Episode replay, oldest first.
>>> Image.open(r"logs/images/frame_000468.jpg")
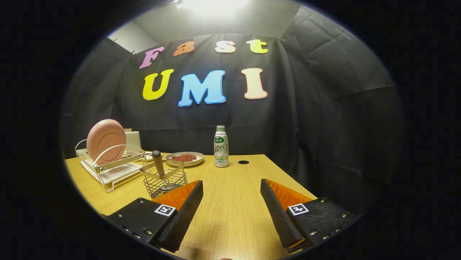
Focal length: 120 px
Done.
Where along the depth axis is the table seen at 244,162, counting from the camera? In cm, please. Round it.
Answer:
55 centimetres
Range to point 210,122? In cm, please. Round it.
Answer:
77 centimetres
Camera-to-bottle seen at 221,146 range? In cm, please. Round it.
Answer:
49 centimetres
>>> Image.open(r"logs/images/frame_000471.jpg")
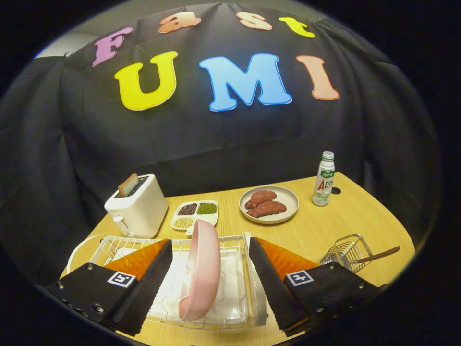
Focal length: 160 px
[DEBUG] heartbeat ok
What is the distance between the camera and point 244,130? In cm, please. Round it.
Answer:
63 centimetres
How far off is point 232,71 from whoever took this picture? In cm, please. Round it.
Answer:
53 centimetres
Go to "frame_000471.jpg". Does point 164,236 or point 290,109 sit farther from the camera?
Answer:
point 290,109
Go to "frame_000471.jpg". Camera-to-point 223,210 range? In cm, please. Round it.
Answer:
53 centimetres
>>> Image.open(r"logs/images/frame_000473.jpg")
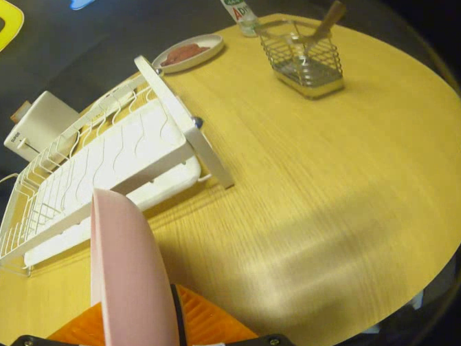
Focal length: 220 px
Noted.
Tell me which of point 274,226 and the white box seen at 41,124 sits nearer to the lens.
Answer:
point 274,226
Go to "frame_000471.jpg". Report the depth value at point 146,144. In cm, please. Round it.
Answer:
61 centimetres
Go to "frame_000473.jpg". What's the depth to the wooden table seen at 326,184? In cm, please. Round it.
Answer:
18 centimetres
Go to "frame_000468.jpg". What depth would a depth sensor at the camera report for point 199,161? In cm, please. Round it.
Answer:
53 centimetres
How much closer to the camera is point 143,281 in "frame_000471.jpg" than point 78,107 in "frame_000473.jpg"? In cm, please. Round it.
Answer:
57 centimetres
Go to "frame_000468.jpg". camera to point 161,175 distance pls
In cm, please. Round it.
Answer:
18 centimetres
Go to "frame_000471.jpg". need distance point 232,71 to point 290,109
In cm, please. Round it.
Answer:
30 centimetres
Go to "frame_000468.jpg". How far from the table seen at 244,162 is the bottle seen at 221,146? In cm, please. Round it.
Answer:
15 centimetres
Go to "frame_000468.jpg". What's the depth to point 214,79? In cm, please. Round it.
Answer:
77 centimetres
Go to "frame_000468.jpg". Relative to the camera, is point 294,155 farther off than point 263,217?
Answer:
yep
